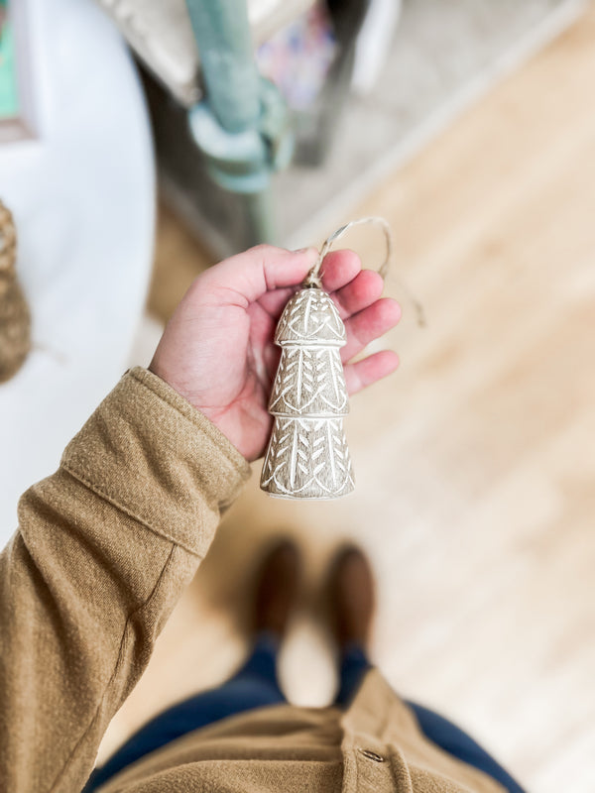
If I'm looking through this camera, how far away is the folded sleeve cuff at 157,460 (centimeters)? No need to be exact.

38 cm

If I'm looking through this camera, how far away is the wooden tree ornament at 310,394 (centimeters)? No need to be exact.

38 cm

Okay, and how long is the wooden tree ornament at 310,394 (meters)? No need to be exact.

0.13 m

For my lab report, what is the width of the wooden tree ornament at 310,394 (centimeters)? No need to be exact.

4 cm

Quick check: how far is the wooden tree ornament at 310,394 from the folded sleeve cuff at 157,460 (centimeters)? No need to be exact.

8 cm

